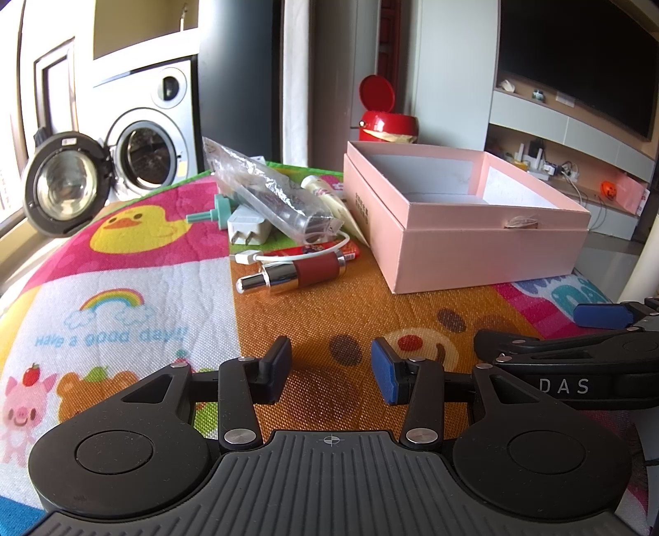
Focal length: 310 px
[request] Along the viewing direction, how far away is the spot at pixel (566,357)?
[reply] 98 millimetres
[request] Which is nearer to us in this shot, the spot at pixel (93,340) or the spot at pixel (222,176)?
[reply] the spot at pixel (93,340)
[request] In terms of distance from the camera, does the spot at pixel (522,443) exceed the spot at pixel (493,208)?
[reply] no
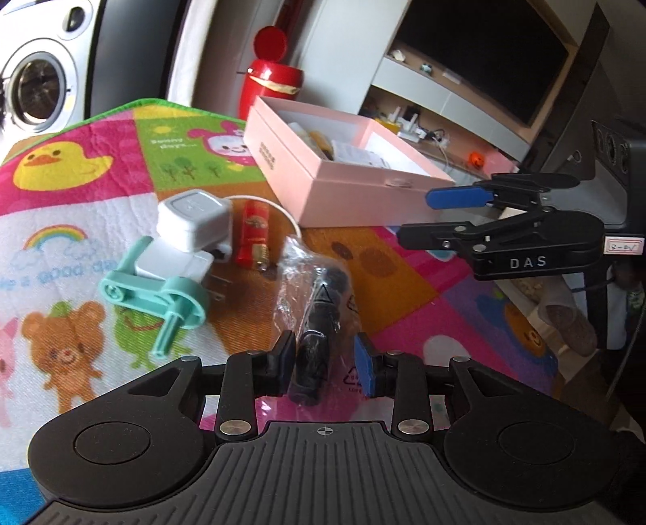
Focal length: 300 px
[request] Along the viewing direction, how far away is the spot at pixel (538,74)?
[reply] 1711 millimetres
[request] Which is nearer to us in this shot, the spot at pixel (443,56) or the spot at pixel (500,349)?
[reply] the spot at pixel (500,349)
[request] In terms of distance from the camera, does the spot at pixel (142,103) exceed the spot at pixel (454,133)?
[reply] no
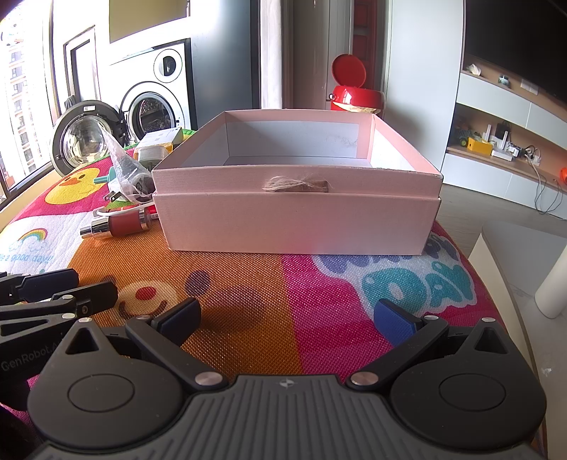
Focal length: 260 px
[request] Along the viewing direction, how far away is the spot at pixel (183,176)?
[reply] 159 millimetres
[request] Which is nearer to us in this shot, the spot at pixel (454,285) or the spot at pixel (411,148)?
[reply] the spot at pixel (454,285)
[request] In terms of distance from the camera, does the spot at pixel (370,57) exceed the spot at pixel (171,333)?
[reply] yes
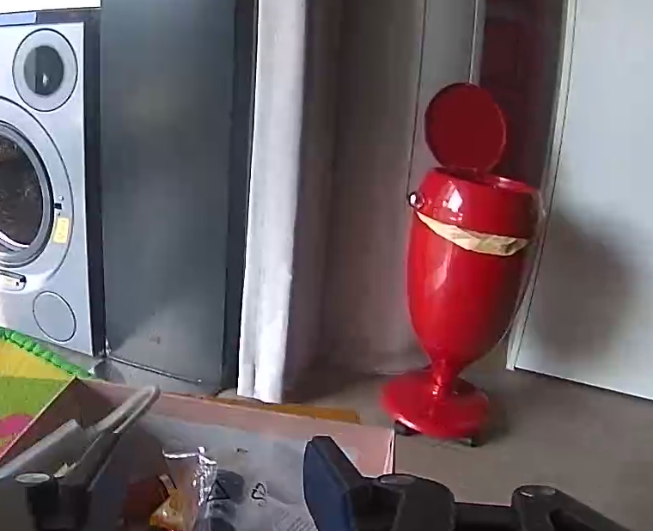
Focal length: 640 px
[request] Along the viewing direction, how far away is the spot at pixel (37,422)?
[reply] 320 millimetres
